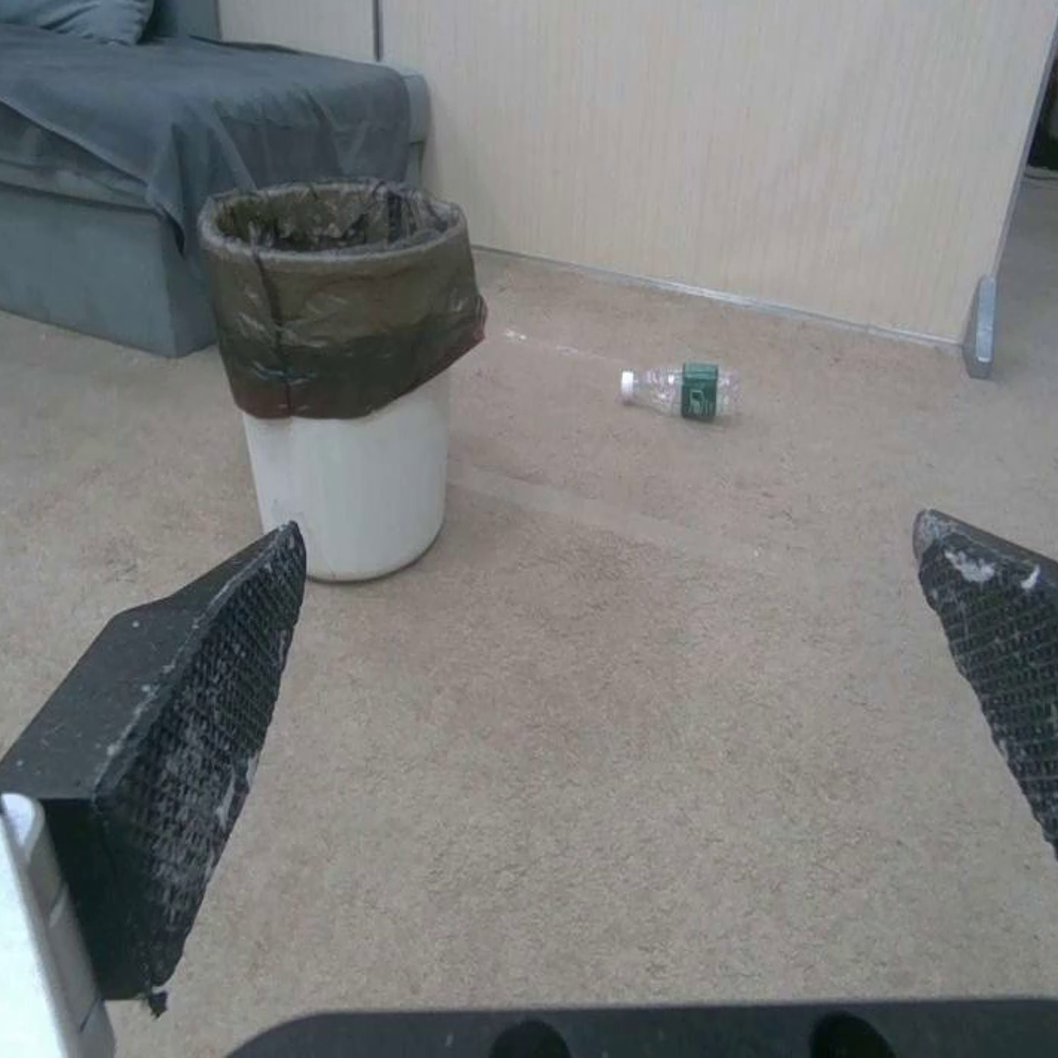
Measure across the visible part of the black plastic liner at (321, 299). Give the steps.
Actual size ≈ 24.4 cm
Edges: (215, 318), (475, 274)
Size in the image = √((475 - 215)² + (318 - 274)²) = 264 px
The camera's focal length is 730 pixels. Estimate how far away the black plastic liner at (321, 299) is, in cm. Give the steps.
Depth = focal length · actual size / size in the image = 730 · 24.4 / 264 = 67.5 cm
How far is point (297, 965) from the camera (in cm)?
43.9
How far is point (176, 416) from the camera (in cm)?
100.9
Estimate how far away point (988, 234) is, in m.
1.38
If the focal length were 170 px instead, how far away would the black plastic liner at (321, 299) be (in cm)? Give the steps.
Depth = focal length · actual size / size in the image = 170 · 24.4 / 264 = 15.7 cm
